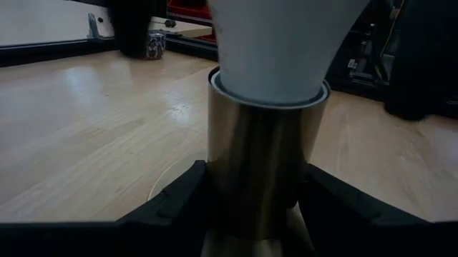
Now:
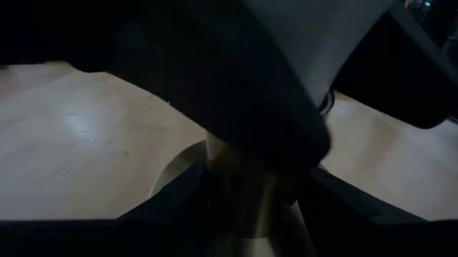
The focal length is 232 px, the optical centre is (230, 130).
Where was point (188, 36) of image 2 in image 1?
moved
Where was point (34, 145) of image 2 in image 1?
[184, 125]
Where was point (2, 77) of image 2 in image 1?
[158, 64]
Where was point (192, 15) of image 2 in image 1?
moved
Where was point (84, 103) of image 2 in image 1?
hidden
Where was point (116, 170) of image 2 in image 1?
hidden
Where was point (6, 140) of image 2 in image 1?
[165, 117]
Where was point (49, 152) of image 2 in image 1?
[194, 134]
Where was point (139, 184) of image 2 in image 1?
hidden
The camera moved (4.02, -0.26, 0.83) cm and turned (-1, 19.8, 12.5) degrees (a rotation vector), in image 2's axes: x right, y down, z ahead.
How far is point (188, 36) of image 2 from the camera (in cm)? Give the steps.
In image 1: it moved, so can't triangulate
Estimated depth ≈ 4.4 cm
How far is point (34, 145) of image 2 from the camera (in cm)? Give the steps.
In image 1: (184, 125)
Lens distortion: small
With the camera's turn undone = (184, 125) rotated by (1, -19.8, -12.5) degrees = (91, 141)
Parallax in x = 91 − 34 = 57 px
Pixels from centre = 91 − 230 = -139 px
Depth = (focal length × move right − pixels from centre × move ahead) ÷ parallax = (232 × 4.02 − (-139) × 0.83) ÷ 57 = (932.64 − (-115.37)) ÷ 57 = 1048.01 ÷ 57 = 18.4 cm
